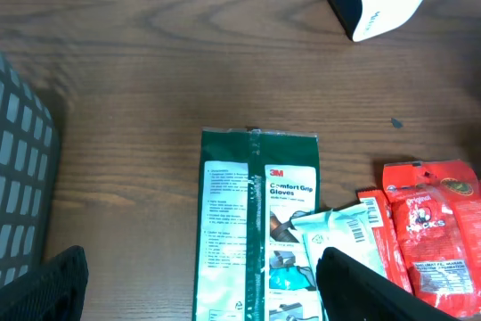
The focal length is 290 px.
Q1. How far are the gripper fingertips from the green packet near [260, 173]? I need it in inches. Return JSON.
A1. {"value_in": 9.8}

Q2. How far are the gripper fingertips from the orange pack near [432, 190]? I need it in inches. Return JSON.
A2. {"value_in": 12.8}

